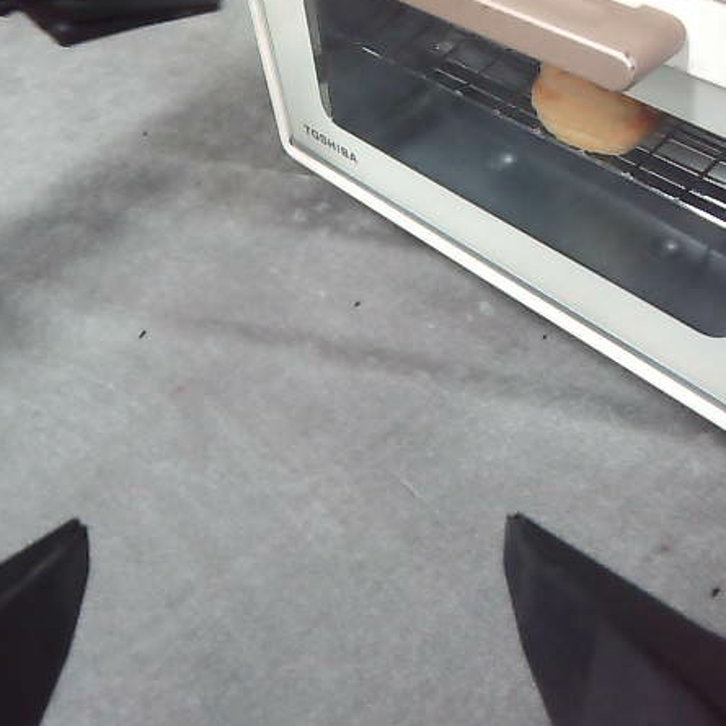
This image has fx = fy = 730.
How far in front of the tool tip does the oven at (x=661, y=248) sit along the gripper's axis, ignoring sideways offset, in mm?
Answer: Only counting the approach direction, the oven at (x=661, y=248) is forward of the fingertip plane by 203mm.
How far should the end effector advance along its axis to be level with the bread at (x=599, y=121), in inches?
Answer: In the pointing direction, the distance still to close between the jaws and the bread at (x=599, y=121) is 7.6in.
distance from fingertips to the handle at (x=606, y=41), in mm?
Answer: Distance from the claw tips to the handle at (x=606, y=41) is estimated at 167mm.
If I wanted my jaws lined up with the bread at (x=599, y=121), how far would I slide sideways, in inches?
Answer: The lateral move that lines the hand up with the bread at (x=599, y=121) is 4.6in right.
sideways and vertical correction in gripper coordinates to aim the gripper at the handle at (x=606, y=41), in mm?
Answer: Aligning the claw with the handle at (x=606, y=41) in the gripper frame takes 85mm right and 82mm up.
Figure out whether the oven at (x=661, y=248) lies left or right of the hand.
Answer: Aligning the TCP with the oven at (x=661, y=248) requires a shift to the right.
